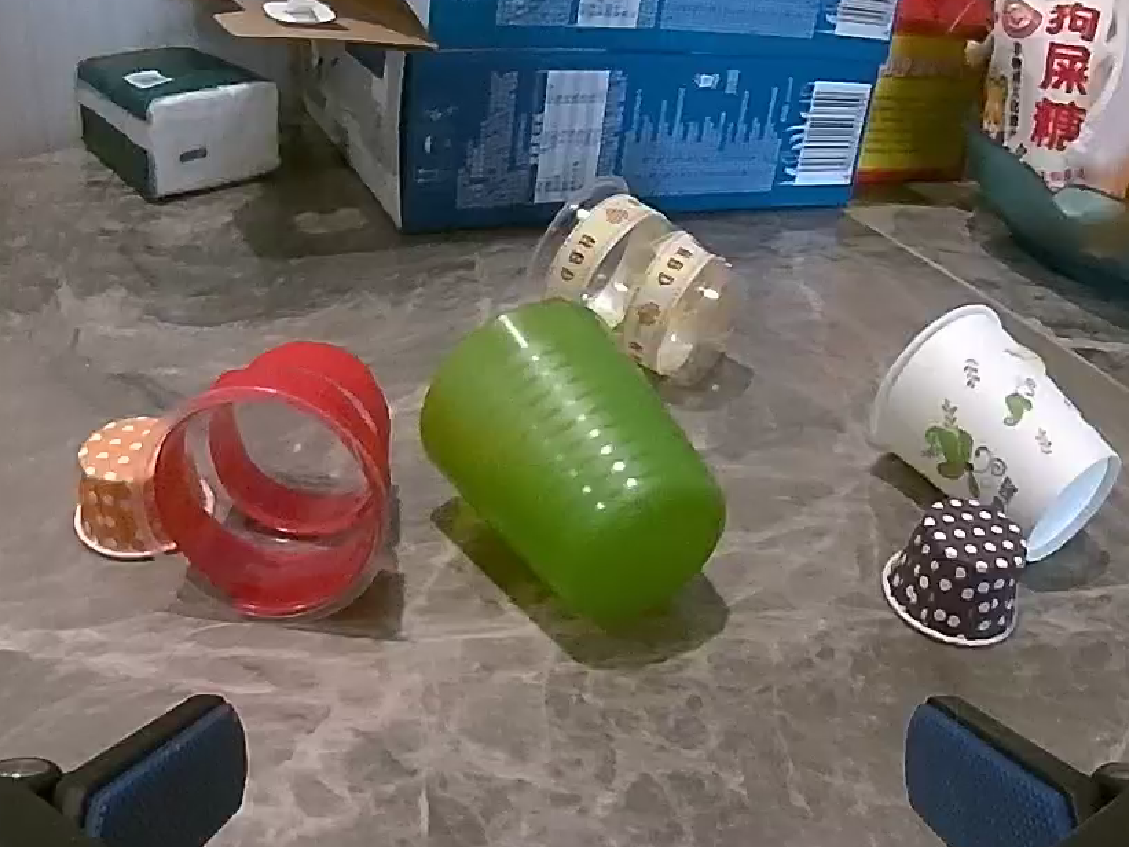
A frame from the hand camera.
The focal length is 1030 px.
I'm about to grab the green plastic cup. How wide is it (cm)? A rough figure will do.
6
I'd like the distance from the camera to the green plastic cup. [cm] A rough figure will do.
29
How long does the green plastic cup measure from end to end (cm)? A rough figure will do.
10
